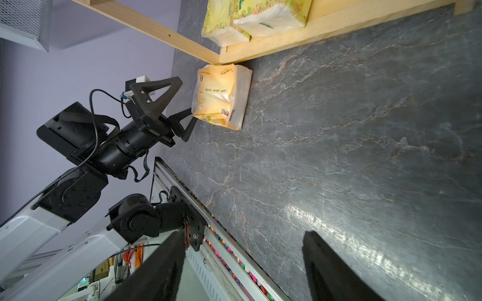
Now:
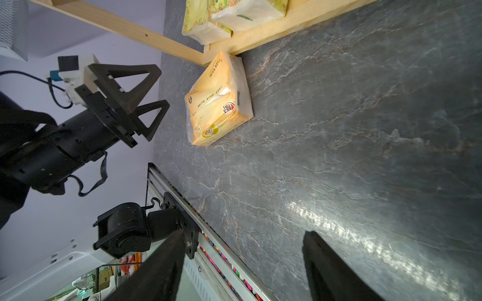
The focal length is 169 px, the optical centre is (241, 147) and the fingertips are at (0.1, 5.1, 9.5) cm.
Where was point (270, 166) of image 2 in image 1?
[281, 165]
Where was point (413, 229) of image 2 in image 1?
[416, 229]
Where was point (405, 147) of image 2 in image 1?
[412, 153]
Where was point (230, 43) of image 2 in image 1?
[247, 47]
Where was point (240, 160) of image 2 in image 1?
[251, 159]
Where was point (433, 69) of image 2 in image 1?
[441, 85]
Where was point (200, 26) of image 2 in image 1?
[221, 29]
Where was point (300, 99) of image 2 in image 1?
[314, 104]
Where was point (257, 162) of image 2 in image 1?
[268, 161]
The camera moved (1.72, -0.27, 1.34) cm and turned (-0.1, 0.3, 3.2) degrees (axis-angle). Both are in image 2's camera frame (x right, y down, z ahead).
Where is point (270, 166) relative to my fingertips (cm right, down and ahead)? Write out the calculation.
In image 1: (281, 165)
Lens distortion: small
Corrected for the turn = (281, 165) rotated by (0.1, -0.3, -3.2) degrees = (281, 162)
Parallax in x = 281 - 270 = 11 px
Pixels from centre = 281 - 241 = 40 px
Depth = (focal length × move right - pixels from centre × move ahead) / parallax = (169 × 1.72 - 40 × 1.34) / 11 = (290.68 - 53.6) / 11 = 237.08 / 11 = 21.6 cm
Right of the camera = (x - centre x) × depth / focal length = (270 - 241) × 21.6 / 169 = 3.7 cm
Down from the camera = (y - centre y) × depth / focal length = (166 - 147) × 21.6 / 169 = 2.4 cm
From the fingertips = (right, down, depth) - fingertips = (3.7, 2.4, 21.6) - (0.1, 5.1, 9.5) = (3.6, -2.7, 12.1) cm
Would closing now pinch that exact spot? no
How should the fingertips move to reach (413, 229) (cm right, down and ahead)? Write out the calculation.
In image 1: (416, 229)
Lens distortion: small
Corrected for the turn = (416, 229) rotated by (0.1, -0.3, -3.2) degrees = (418, 218)
Parallax in y = 218 - 229 = -11 px
Pixels from centre = 218 - 147 = 71 px
Depth = (focal length × move down - pixels from centre × move ahead) / parallax = (169 × (-0.27) - 71 × 1.34) / (-11) = (-45.63 - 95.14) / (-11) = -140.77 / (-11) = 12.8 cm
Right of the camera ≈ 13.0 cm
Down from the camera ≈ 5.9 cm
From the fingertips = (right, down, depth) - fingertips = (13.0, 5.9, 12.8) - (0.1, 5.1, 9.5) = (12.9, 0.8, 3.3) cm
Would closing now pinch that exact spot? no
